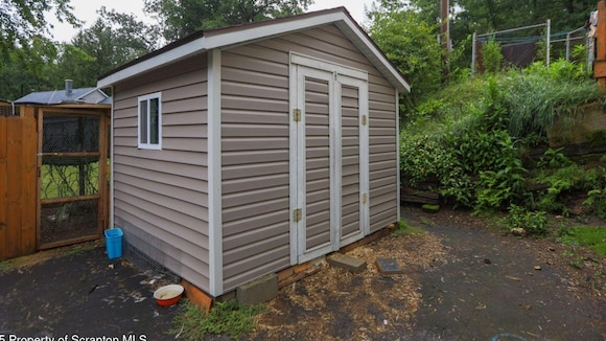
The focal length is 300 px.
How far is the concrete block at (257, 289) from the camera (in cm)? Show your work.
Endpoints: (236, 300), (278, 283)
True size ≈ 42.9 cm
Size in the image = √((278 − 236)² + (300 − 283)²) = 45 px
Distance = focal length × true size ÷ size in the image = 300 × 42.9 ÷ 45 = 286.0 cm
